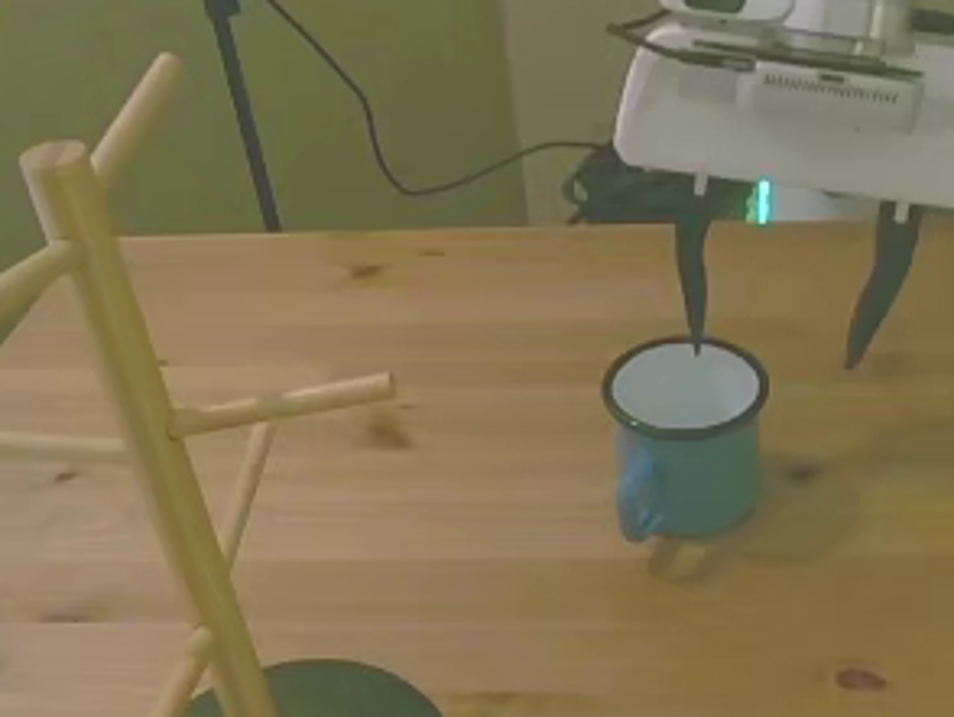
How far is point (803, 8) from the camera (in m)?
0.61
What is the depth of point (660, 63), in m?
0.64
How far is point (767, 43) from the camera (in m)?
0.64
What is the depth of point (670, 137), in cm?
65.1
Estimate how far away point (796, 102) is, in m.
0.65
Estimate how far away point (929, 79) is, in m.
0.64
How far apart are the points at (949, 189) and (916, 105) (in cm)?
4.6
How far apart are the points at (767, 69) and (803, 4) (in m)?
0.04
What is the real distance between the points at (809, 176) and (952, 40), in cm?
9.9
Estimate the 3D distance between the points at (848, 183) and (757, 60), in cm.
7.8
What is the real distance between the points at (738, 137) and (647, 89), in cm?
5.2
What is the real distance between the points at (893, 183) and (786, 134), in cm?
6.0
